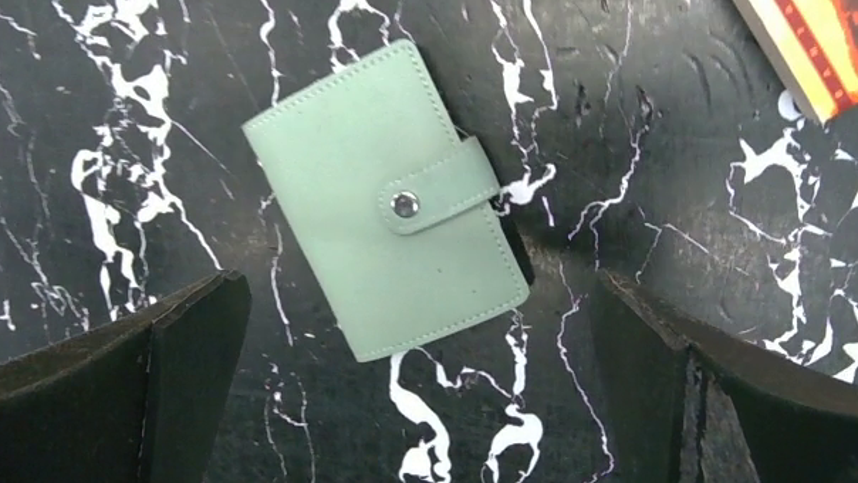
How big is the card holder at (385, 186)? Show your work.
Actual span ≈ 10.3 cm
Edges: (330, 77), (457, 330)
Span in the image = √((457 - 330)² + (330 - 77)²) = 283 px
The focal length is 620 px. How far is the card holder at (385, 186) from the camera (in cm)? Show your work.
Depth = focal length · actual span / span in the image = 620 · 10.3 / 283 = 22.6 cm
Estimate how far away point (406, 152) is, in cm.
22.1
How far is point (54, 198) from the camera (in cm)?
28.5
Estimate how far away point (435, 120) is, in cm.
21.7
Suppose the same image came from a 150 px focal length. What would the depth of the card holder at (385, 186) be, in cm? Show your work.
Depth = focal length · actual span / span in the image = 150 · 10.3 / 283 = 5.5 cm
